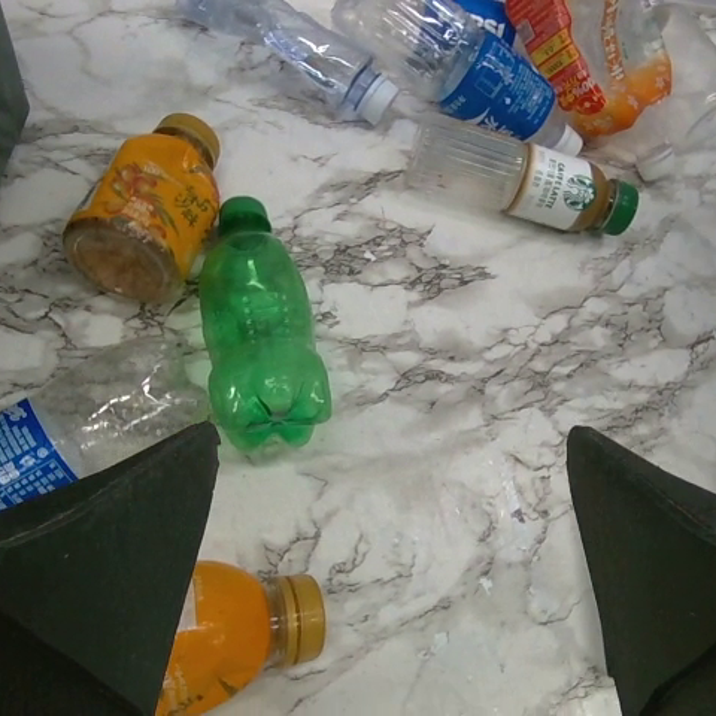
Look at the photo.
Does moving the green bottle located at (269, 387) leftward, as the camera sees it, eat into the gap between it and the blue-labelled bottle located at (434, 48)?
No.

Would the camera flash's light be weaker by the time it reached the white cap located at (375, 103) than at the green bottle located at (269, 387)?
Yes.

Which would be the incorrect pick if the instruction was 'take the one on the left in this view', the white cap located at (375, 103) or the orange bottle located at (242, 625)?
The white cap.

Pulled directly away from the camera, would the blue-labelled bottle located at (434, 48) lead the way ahead of the orange bottle located at (242, 625)?
Yes.

Were the photo printed and hung upside down on a wall, which of the orange bottle located at (242, 625) or the blue-labelled bottle located at (434, 48) would be seen nearer the floor?
The blue-labelled bottle.

Which direction, right or left, would the green bottle located at (269, 387) travel in this view if relocated farther from the gripper on the same side?
Left.

